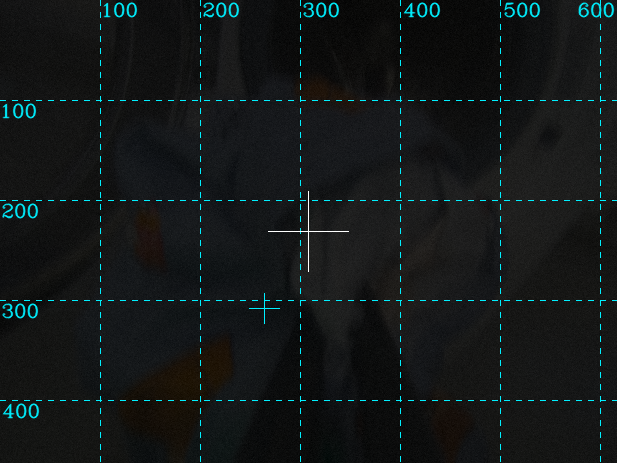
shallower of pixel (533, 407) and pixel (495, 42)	pixel (495, 42)
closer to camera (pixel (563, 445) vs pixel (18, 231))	pixel (18, 231)
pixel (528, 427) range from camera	56 cm
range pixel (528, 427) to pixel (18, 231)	75 cm
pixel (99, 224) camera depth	23 cm
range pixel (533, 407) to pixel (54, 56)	82 cm
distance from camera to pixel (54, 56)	23 cm
